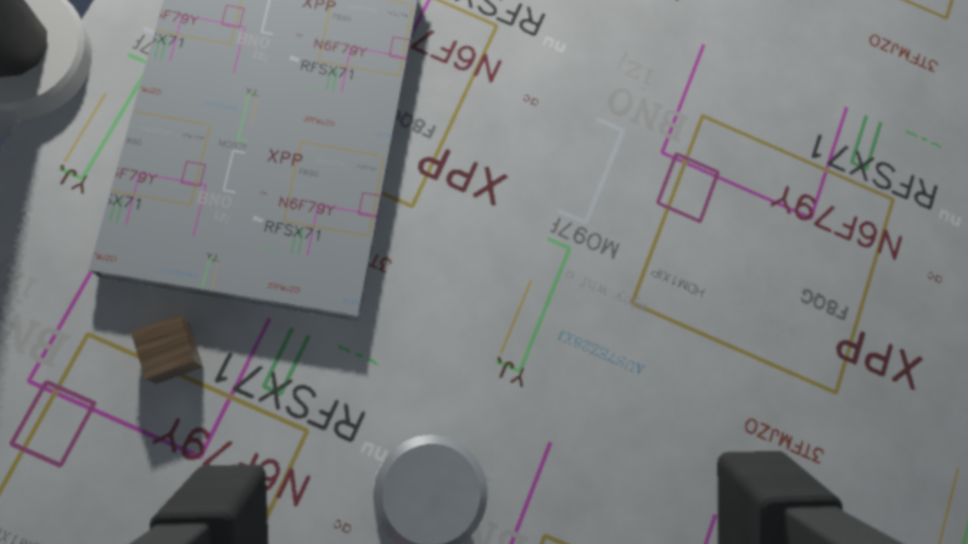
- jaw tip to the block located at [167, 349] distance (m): 0.42
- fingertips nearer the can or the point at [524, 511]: can
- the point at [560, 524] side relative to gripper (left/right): right
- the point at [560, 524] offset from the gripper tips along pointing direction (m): 0.40
